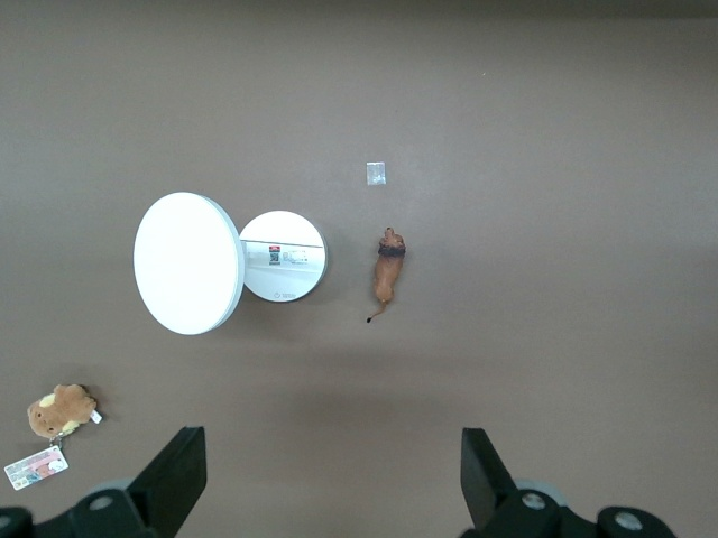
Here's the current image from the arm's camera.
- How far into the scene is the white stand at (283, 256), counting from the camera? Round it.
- Roughly 22in from the viewpoint.
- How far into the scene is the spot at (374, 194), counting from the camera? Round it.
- Roughly 23in from the viewpoint.
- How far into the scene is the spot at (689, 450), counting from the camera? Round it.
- Roughly 23in from the viewpoint.
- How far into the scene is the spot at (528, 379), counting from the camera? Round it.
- Roughly 23in from the viewpoint.
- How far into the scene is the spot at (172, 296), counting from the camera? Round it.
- Roughly 14in from the viewpoint.
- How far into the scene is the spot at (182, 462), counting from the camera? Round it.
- Roughly 5in from the viewpoint.
